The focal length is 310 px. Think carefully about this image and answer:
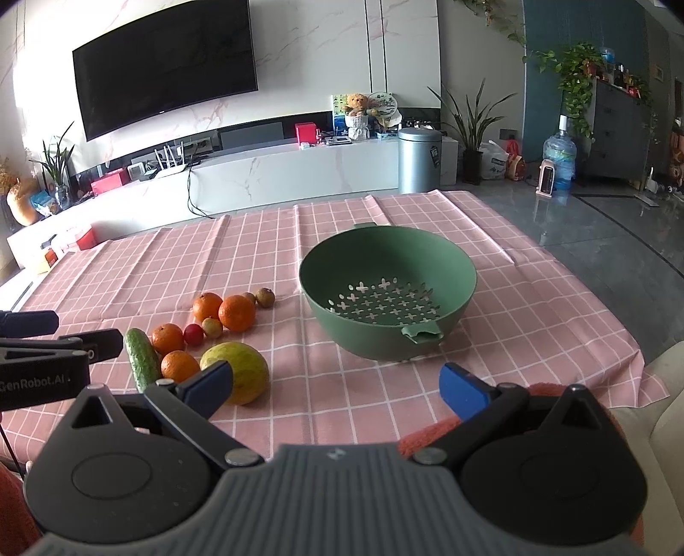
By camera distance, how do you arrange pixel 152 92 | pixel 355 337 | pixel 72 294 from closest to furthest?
pixel 355 337
pixel 72 294
pixel 152 92

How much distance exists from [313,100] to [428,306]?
1.815 metres

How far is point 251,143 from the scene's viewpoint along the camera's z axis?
1.883 m

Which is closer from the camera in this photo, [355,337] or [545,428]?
[545,428]

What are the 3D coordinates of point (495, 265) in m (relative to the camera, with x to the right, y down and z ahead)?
(0.255, -0.037, 0.473)

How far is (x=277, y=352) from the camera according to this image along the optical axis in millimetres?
364

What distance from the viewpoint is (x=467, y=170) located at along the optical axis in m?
1.931

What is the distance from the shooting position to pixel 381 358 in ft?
1.040

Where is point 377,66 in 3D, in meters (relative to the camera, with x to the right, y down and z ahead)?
(0.253, -1.402, 1.659)

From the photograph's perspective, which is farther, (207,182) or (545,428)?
(207,182)

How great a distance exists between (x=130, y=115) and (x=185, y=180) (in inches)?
24.20

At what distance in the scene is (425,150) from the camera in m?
1.549

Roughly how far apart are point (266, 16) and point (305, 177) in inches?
42.69

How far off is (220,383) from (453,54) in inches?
94.23

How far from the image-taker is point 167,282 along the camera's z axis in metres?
0.504

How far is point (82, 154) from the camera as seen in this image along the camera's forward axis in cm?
158.0

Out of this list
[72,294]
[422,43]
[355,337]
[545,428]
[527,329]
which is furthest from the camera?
[422,43]

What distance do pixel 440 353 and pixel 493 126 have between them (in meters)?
2.349

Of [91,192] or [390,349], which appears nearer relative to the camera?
[390,349]

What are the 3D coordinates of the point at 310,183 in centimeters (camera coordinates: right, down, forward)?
(-15.6, -61.6, 181.9)

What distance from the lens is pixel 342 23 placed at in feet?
4.793

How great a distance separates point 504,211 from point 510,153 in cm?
79.3

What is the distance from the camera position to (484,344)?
0.346 m
